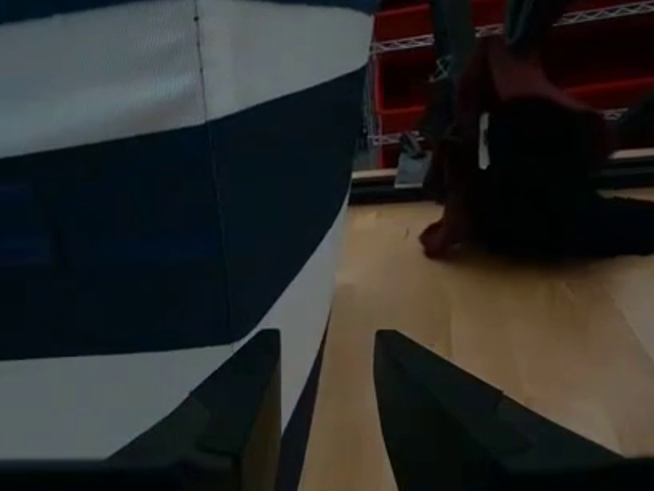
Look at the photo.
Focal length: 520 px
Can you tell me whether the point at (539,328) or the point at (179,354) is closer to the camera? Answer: The point at (179,354).
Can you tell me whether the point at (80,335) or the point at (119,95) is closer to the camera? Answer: The point at (119,95).
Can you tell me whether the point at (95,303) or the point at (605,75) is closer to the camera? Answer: The point at (95,303).
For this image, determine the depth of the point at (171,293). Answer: ~148 millimeters.
